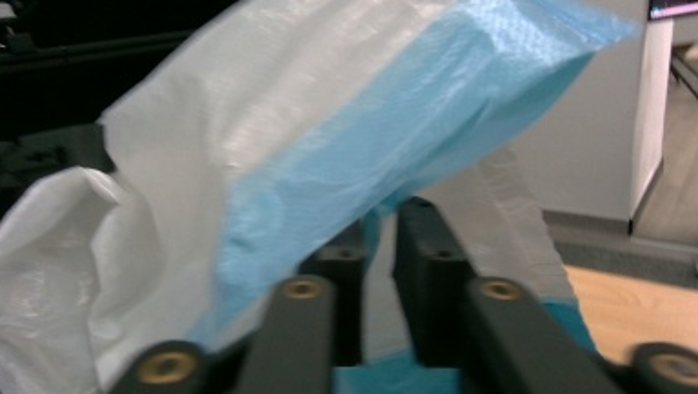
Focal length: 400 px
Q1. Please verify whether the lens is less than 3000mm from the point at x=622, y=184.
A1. Yep

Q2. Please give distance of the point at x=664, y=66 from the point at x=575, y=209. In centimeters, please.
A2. About 75.5cm

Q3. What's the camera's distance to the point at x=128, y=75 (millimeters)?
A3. About 1019mm

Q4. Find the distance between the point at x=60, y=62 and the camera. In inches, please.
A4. About 34.9in

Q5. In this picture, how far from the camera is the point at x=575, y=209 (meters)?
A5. About 1.748m

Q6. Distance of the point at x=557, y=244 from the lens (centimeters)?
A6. About 169.2cm

